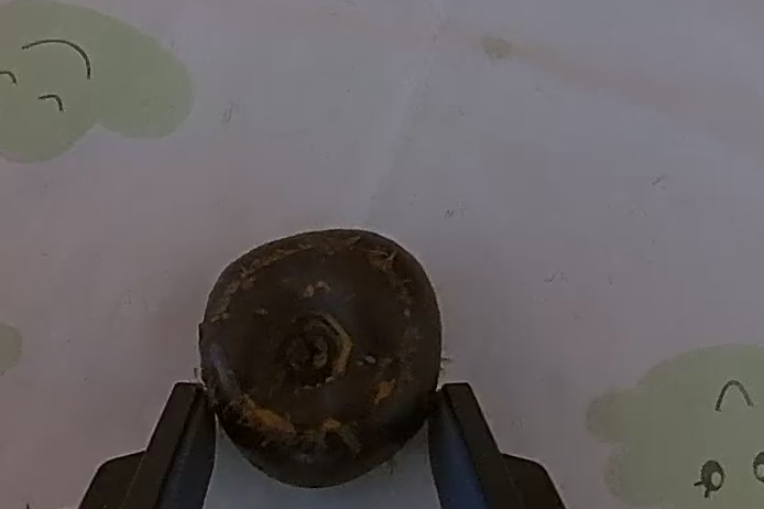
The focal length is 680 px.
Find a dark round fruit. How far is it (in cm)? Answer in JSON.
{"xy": [319, 328], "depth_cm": 11.0}
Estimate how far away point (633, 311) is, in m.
0.130
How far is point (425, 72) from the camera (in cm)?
15.0
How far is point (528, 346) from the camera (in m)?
0.129
